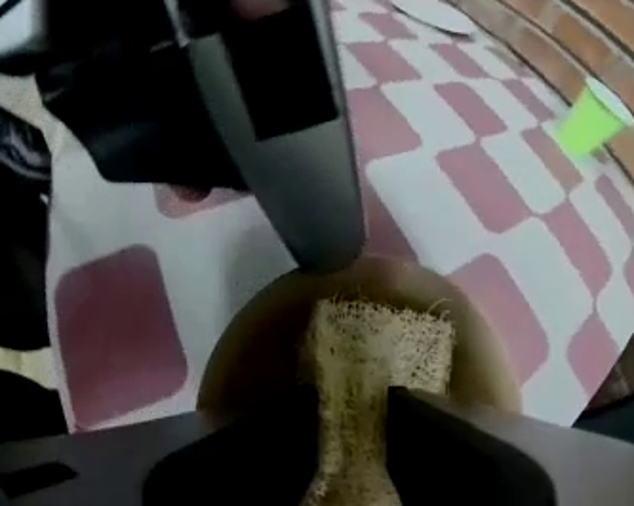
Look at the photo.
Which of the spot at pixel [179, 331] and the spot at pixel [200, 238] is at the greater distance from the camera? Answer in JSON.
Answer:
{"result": "spot at pixel [200, 238]"}
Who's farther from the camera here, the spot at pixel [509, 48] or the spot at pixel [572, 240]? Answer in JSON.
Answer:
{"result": "spot at pixel [509, 48]"}
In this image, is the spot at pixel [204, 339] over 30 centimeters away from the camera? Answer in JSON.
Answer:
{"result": false}
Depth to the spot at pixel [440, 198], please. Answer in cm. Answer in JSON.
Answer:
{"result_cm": 19.7}
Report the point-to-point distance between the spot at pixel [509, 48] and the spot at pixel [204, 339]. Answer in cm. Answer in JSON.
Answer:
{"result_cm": 59.4}
